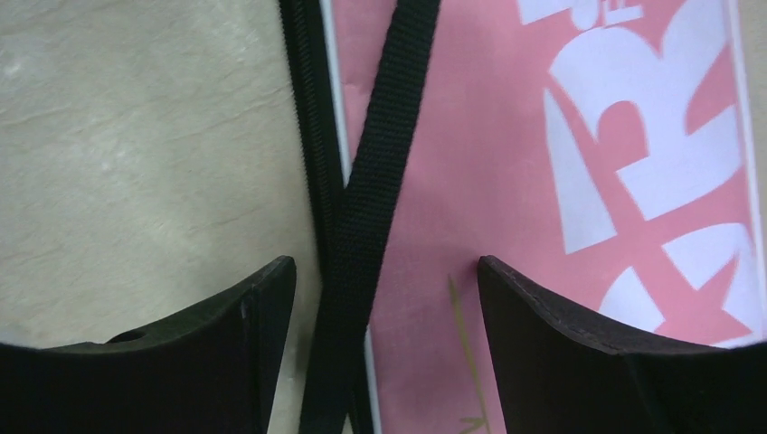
the zipper at x=302, y=24 separation from fingertips: 88 mm.
depth to the black strap: 141 mm.
side shift to align with the black strap: Left 5 mm.
